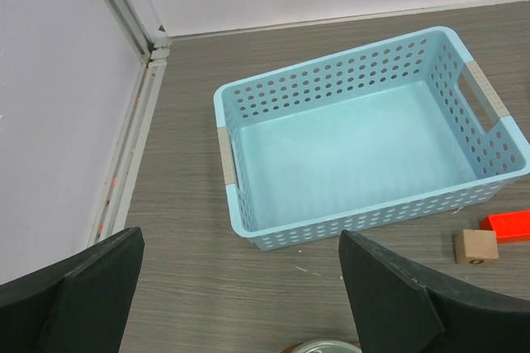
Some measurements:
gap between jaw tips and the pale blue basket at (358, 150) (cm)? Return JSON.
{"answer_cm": 34.9}
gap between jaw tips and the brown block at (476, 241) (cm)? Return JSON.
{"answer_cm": 31.3}
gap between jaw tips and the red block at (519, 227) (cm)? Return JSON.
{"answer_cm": 34.8}
